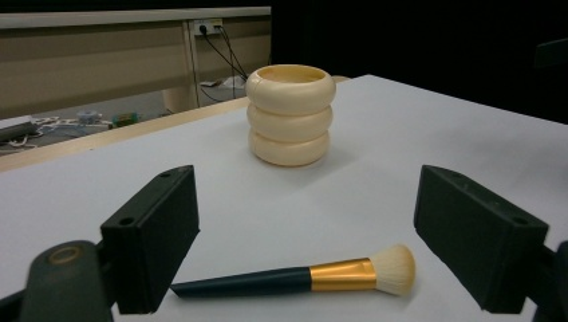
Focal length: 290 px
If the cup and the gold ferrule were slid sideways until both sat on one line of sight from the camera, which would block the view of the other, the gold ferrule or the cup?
the gold ferrule
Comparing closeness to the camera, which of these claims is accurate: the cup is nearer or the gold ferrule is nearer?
the gold ferrule is nearer
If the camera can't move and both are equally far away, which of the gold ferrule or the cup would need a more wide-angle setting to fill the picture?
the cup
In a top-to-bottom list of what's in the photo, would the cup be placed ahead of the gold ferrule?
yes
